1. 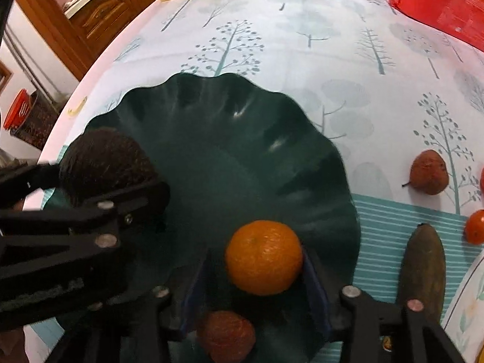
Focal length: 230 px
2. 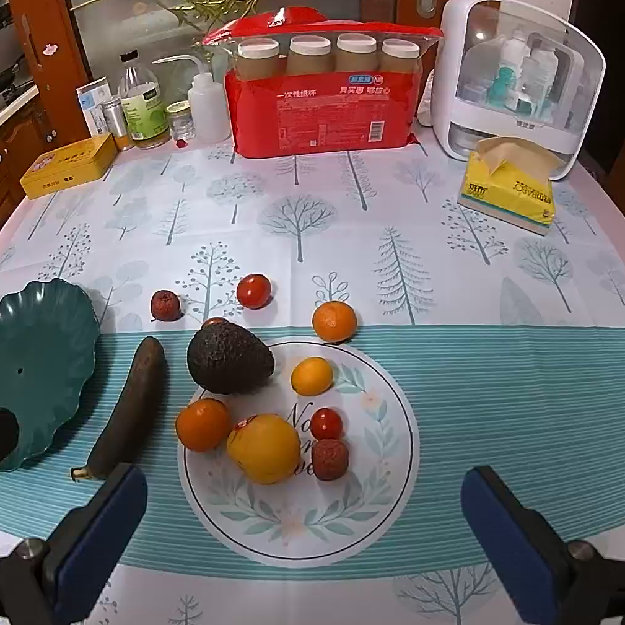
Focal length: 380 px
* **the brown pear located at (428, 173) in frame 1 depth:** 11.7 centimetres.
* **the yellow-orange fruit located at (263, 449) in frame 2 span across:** 4.8 centimetres.
